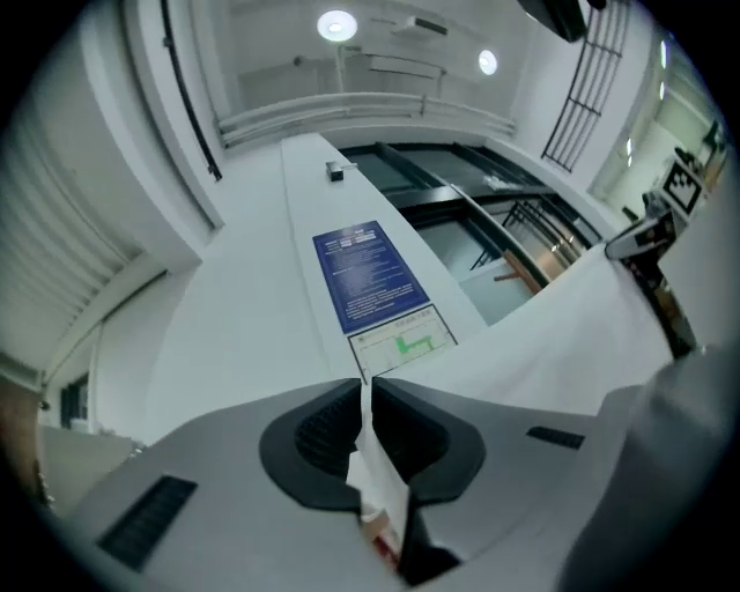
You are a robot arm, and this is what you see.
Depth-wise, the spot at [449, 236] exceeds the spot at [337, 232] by 2.1 ft.
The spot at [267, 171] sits 4.1 ft from the camera.
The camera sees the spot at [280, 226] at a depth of 2.6 ft.
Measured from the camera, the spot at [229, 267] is 2.2 ft away.
